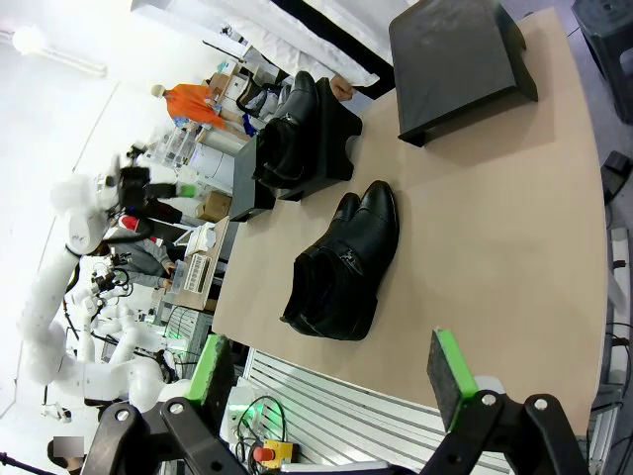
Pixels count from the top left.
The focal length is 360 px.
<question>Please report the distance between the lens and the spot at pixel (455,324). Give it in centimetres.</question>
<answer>41.9 cm</answer>
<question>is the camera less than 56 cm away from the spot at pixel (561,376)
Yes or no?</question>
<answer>Yes</answer>
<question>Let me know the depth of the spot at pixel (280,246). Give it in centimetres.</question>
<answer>94.9 cm</answer>
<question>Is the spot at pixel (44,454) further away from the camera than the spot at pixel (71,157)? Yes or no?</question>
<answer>No</answer>
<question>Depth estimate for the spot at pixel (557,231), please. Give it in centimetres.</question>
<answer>33.6 cm</answer>
